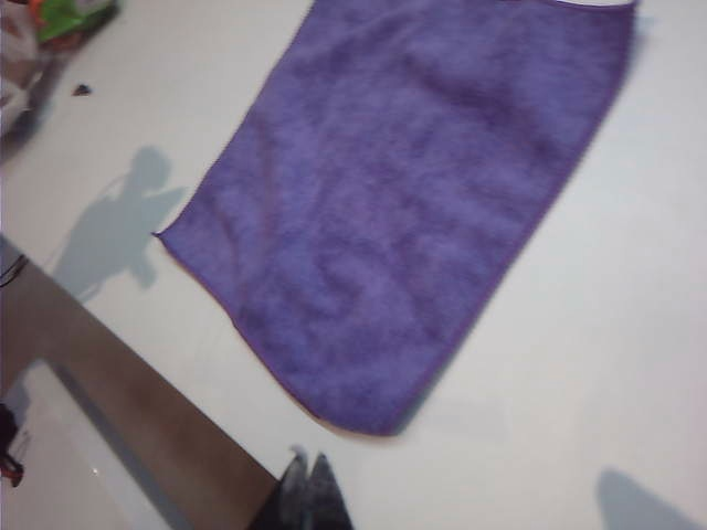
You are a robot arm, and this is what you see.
| the cloth at pixel <409, 142> lateral side | right |
| the cloth at pixel <409, 142> distance from viewpoint (inches) | 13.7 |
